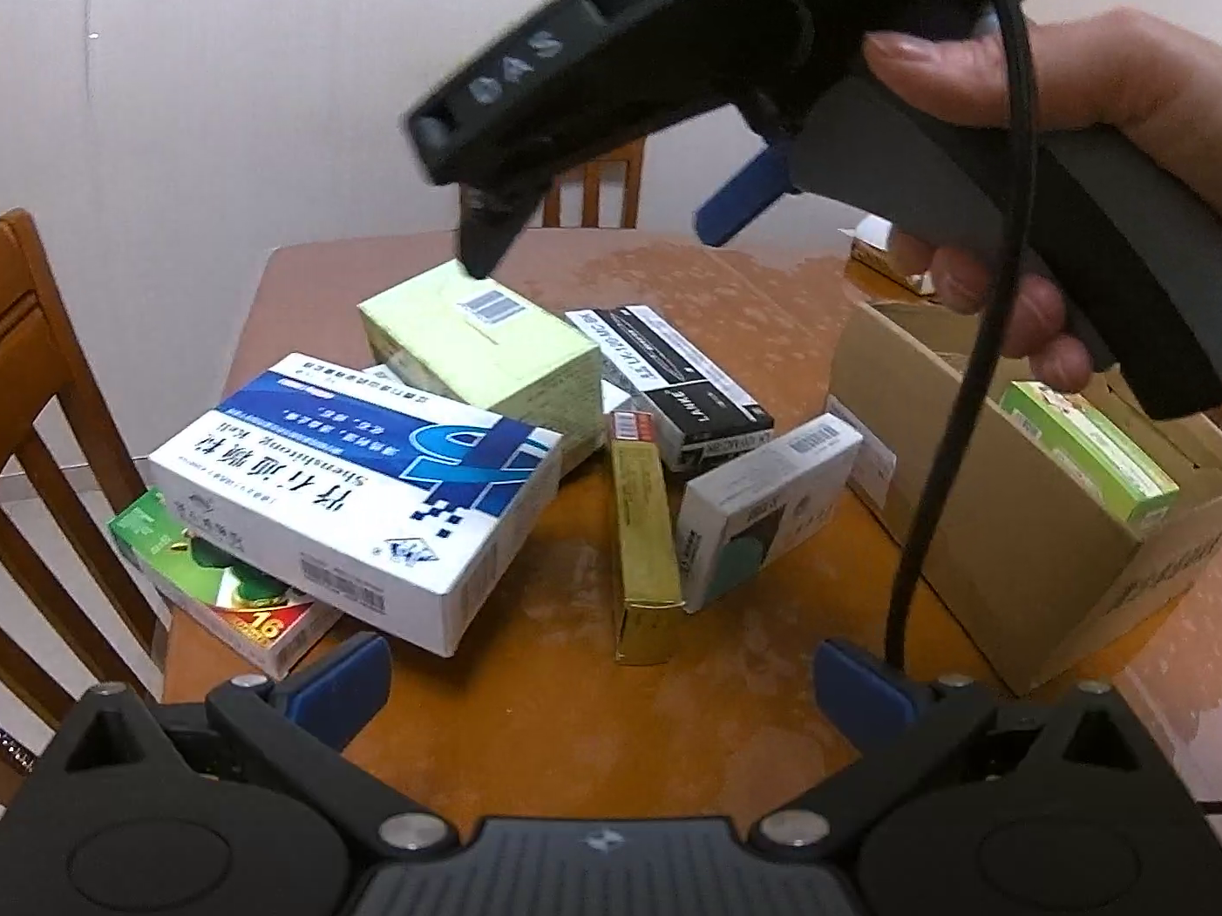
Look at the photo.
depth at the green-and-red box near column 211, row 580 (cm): 23.8
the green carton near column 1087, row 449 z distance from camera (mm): 381
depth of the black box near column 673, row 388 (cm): 36.5
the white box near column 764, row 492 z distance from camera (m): 0.274
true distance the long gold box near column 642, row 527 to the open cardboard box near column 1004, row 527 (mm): 174
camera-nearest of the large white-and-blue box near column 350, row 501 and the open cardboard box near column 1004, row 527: large white-and-blue box
